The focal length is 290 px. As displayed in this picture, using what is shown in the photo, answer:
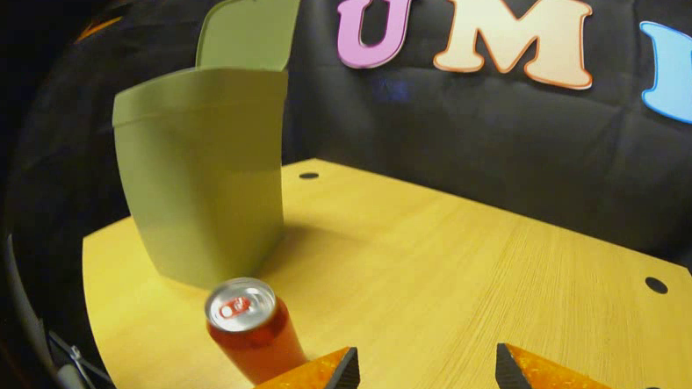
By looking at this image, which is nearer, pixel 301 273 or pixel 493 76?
pixel 301 273

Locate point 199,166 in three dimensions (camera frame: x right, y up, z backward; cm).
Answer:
(-14.3, 3.7, -25.4)

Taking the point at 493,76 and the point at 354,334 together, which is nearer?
the point at 354,334

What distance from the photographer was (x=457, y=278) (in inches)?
13.53

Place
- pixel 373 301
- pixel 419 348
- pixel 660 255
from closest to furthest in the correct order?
pixel 419 348 → pixel 373 301 → pixel 660 255

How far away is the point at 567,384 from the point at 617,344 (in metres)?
0.269

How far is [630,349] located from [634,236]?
15.74 inches

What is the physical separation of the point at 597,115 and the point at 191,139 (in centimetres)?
66.3

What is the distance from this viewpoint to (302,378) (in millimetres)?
103

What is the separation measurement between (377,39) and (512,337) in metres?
0.822

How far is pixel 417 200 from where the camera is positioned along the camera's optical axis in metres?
0.626

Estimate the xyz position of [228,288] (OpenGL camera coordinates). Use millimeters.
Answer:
(-77, -61, -163)

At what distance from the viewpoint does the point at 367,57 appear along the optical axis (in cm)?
73.5

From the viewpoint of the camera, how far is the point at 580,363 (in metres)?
0.169

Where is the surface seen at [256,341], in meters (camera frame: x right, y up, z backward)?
(-0.056, -0.088, -0.138)

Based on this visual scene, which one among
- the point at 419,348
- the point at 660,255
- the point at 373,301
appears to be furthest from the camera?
the point at 660,255

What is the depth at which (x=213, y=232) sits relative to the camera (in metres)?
0.289

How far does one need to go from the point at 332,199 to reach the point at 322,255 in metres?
0.237

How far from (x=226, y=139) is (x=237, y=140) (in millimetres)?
21

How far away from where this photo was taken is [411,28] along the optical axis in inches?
24.98

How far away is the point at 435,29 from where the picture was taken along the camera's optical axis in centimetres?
59.7

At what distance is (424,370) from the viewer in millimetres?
207

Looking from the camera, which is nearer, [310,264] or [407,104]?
[310,264]
